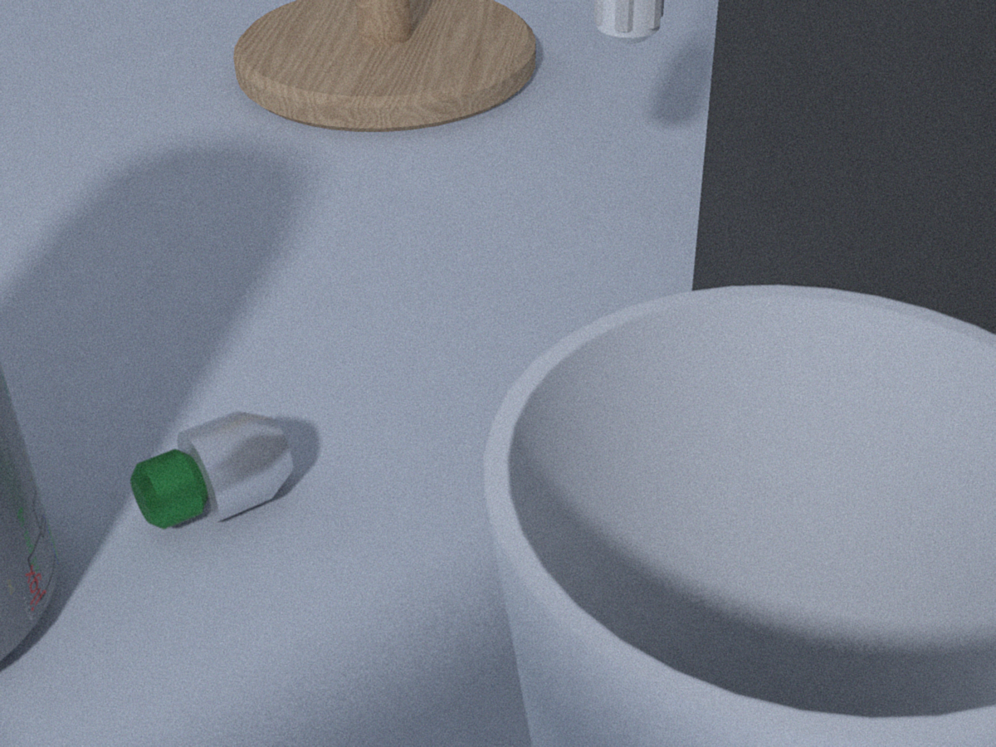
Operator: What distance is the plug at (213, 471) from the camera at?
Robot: About 29.0 centimeters
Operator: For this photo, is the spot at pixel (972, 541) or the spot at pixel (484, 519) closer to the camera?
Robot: The spot at pixel (972, 541)
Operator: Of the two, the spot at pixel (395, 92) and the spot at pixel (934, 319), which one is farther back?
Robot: The spot at pixel (395, 92)
